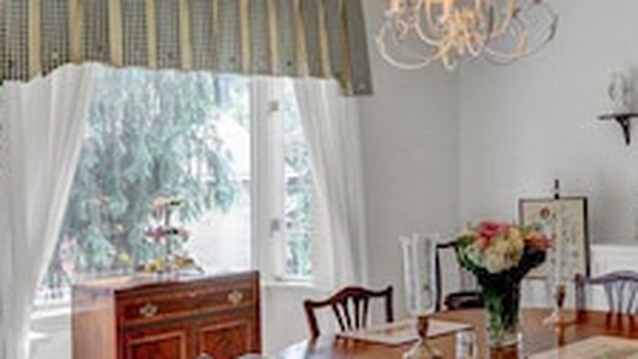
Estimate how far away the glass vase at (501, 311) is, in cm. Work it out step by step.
Edge pixels: (501, 282), (501, 349)
Actual size: about 22.1 cm
Apparent size = 349 - 282 = 67 px
Focal length: about 860 px
Depth = focal length * actual size / apparent size = 860 * 22.1 / 67 = 283.7 cm
